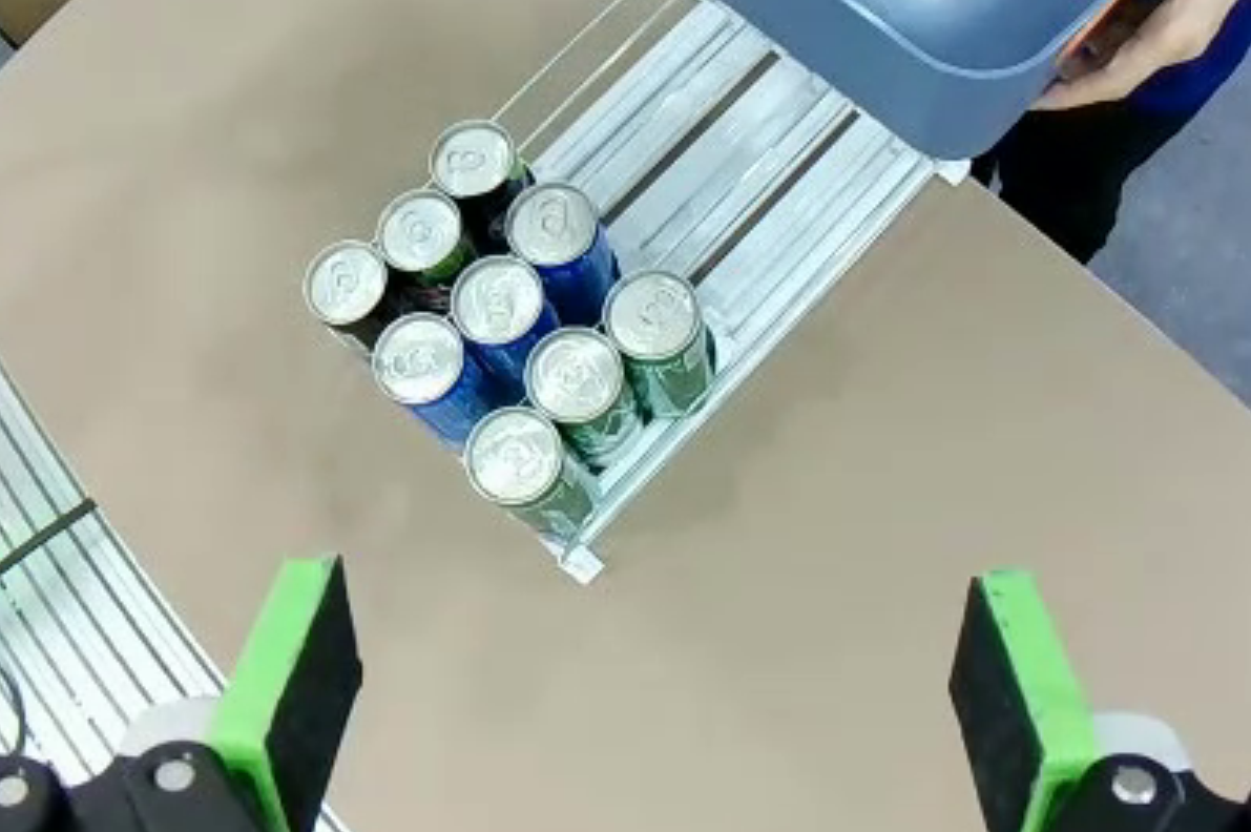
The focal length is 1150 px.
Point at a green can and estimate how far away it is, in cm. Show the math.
Location: (657, 326)
Endpoints: (625, 357), (704, 327)
Span in pixels = sqrt((704 - 625)^2 + (357 - 327)^2) = 85 px
True span ≈ 4.4 cm
Depth = focal length * true span / span in pixels = 1150 * 4.4 / 85 = 59.5 cm
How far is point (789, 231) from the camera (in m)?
0.754
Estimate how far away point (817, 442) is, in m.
0.706
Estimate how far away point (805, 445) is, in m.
0.706
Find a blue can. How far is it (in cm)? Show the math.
Location: (553, 219)
Endpoints: (536, 268), (604, 235)
Span in pixels = sqrt((604 - 536)^2 + (268 - 235)^2) = 76 px
True span ≈ 4.2 cm
Depth = focal length * true span / span in pixels = 1150 * 4.2 / 76 = 63.6 cm
